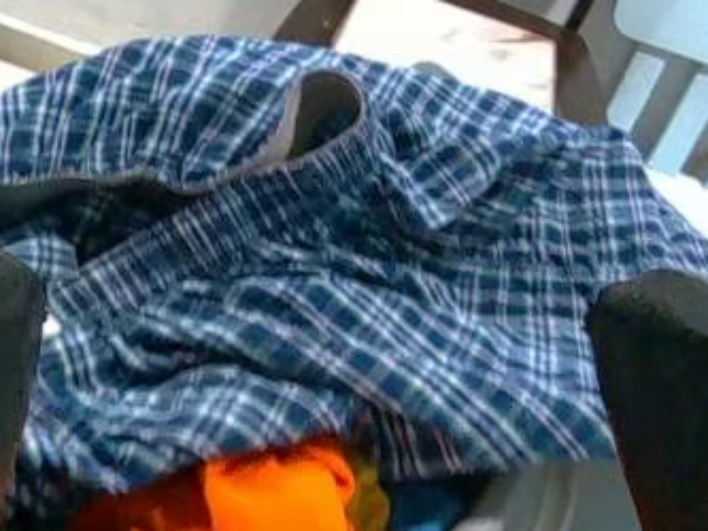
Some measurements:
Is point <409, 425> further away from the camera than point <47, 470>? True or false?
True

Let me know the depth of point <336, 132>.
Its depth is about 400 mm.

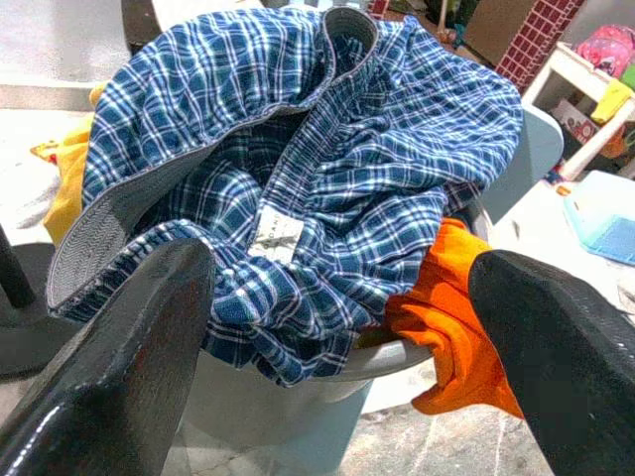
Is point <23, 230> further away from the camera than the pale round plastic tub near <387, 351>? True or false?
True

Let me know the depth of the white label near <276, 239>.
Its depth is about 230 mm.

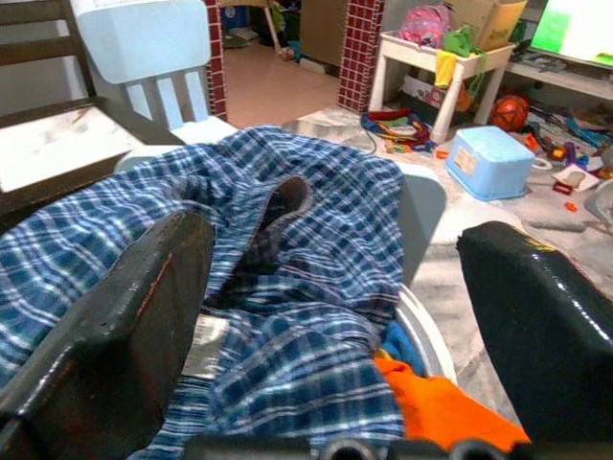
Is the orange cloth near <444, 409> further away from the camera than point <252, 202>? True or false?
False

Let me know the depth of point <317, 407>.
Its depth is about 210 mm.

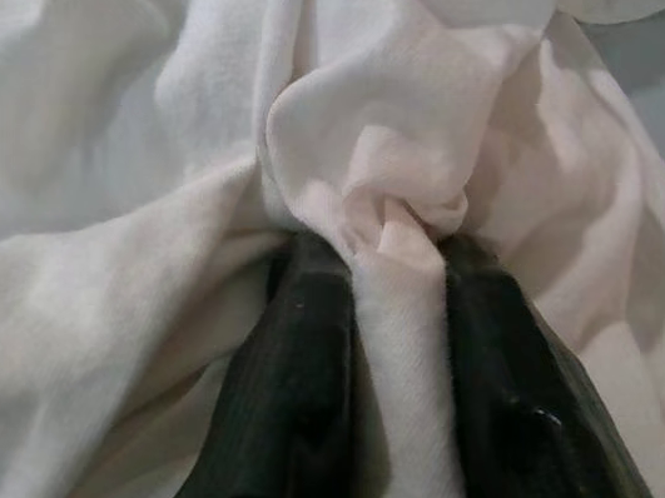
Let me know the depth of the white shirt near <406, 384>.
Its depth is about 62 mm.

